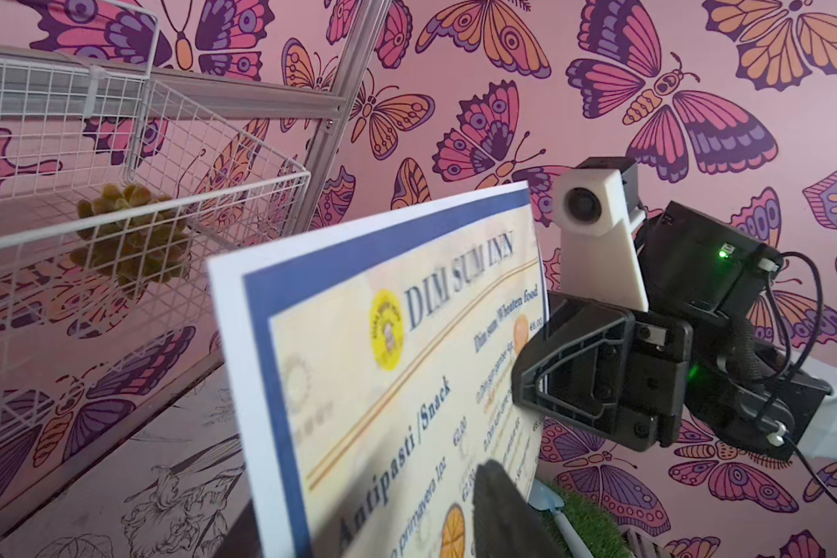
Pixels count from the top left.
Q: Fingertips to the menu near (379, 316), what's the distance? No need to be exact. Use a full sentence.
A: The menu near (379, 316) is located 0.03 metres from the end effector's fingertips.
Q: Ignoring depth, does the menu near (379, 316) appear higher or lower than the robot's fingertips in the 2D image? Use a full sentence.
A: In the 2D image, the menu near (379, 316) appears higher than the robot's fingertips.
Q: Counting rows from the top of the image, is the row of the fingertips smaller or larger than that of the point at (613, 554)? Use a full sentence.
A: The row number is smaller for the fingertips.
